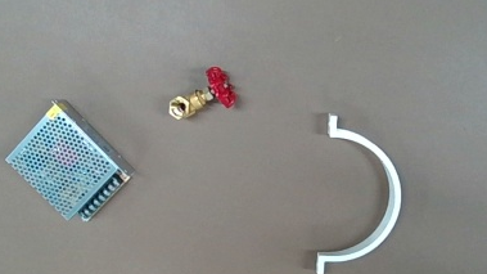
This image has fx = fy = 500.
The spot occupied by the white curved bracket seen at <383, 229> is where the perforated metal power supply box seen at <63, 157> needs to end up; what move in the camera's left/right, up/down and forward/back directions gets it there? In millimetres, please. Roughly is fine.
391 to the right, 87 down and 14 back
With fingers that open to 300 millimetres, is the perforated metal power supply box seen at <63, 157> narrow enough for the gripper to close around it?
Yes
